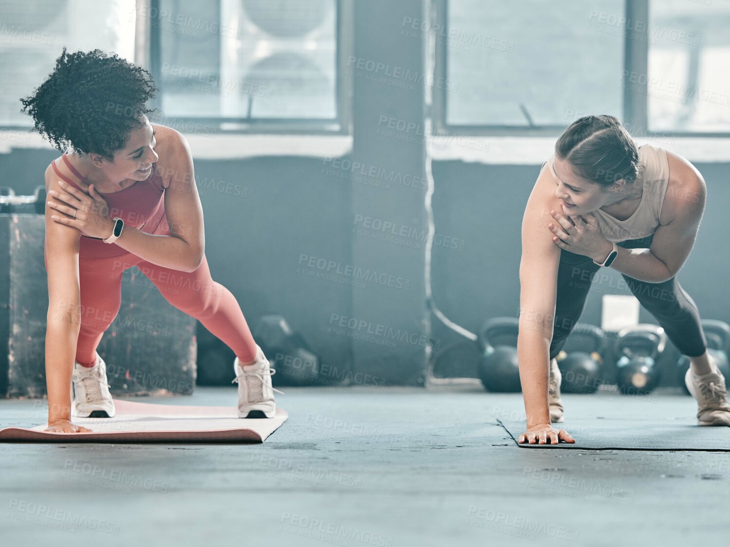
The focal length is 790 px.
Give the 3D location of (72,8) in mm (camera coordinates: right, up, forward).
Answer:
(-1888, 1708, 5127)

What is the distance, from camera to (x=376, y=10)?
484cm

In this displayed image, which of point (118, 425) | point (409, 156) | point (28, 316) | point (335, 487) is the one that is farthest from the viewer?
point (409, 156)

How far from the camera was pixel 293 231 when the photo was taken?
16.6ft

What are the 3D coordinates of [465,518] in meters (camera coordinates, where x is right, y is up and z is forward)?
(0.17, -0.41, 1.34)

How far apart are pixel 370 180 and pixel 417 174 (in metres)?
0.29

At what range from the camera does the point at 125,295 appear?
12.9 ft

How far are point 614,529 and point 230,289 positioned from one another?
153 inches

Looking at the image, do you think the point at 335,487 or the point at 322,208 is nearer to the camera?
the point at 335,487

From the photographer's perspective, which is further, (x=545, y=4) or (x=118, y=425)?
(x=545, y=4)

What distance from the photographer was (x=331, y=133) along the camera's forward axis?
5.08m

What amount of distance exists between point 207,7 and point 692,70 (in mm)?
3176

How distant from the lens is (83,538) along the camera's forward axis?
3.92 feet

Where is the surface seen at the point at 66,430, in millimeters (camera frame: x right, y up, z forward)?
(-807, -425, 2147)

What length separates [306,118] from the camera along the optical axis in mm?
5180

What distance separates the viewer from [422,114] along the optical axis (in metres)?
4.81

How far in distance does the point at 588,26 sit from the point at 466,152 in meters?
1.14

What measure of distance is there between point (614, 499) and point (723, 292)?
13.1 ft

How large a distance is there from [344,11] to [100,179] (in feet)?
10.2

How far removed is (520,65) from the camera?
204 inches

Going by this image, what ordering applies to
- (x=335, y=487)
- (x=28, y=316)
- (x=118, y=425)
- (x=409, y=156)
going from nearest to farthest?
(x=335, y=487)
(x=118, y=425)
(x=28, y=316)
(x=409, y=156)

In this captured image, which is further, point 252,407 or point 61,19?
point 61,19

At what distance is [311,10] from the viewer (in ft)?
16.9
